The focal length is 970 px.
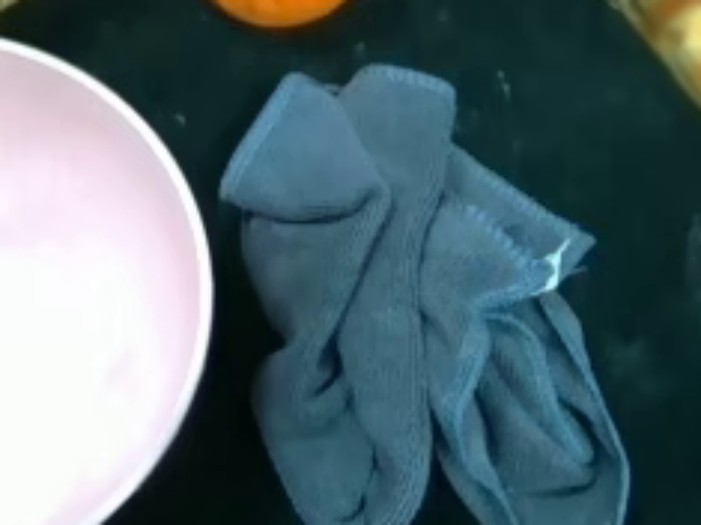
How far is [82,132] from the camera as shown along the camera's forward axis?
261 mm

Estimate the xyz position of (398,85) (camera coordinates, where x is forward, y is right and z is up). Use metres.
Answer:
(0.311, 0.015, 0.057)

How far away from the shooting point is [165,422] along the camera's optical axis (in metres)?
0.223

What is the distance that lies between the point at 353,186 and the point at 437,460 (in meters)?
0.087

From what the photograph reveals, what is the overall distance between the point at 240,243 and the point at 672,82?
183 mm

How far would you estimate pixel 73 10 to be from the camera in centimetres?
34.0

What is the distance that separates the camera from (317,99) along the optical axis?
0.301 meters

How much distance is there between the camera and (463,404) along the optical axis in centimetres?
25.4

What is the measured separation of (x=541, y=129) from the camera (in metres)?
0.358

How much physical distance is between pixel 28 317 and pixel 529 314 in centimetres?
14.8

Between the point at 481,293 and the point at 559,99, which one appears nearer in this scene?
the point at 481,293

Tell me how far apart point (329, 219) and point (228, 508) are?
0.295 feet

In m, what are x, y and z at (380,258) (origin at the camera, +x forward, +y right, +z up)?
(0.269, 0.008, 0.001)

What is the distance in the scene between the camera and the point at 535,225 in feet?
1.089

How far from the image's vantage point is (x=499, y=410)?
28.1 cm

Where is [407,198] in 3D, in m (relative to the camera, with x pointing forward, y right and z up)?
(0.281, 0.016, 0.018)

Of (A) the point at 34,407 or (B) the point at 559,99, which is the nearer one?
(A) the point at 34,407

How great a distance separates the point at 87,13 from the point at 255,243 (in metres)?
0.118

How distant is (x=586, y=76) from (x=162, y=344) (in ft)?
0.666

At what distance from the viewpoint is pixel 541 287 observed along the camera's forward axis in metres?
0.277

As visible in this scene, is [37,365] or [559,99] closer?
[37,365]
